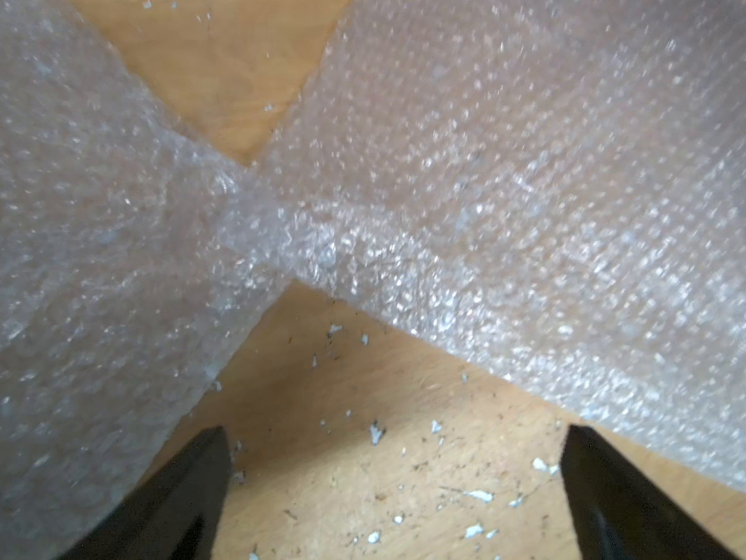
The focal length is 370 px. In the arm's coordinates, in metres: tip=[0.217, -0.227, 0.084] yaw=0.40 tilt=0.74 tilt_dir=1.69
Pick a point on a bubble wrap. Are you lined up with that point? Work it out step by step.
Bubble wrap: pixel (573, 167)
Spot straight below the gripper: (340, 394)
Offset right in the picture ≈ 0.127 m
Offset up in the picture ≈ 0.109 m
Picture right, in the arm's axes = (cos(yaw), sin(yaw)) = (cos(0.40), sin(0.40)) = (0.921, 0.389)
Picture up, in the arm's axes = (-sin(yaw), cos(yaw)) = (-0.389, 0.921)
Move = offset right × picture right + offset up × picture up = 0.127 × (0.921, 0.389) + 0.109 × (-0.389, 0.921) = (0.075, 0.150) m
New position = tip + move = (0.217, -0.227) + (0.075, 0.150) = (0.292, -0.077) m
Distance to move = √(0.075² + 0.150²) = 0.168 m
Lined up (within 0.02 m)? 0.168 ≥ 0.02, so no
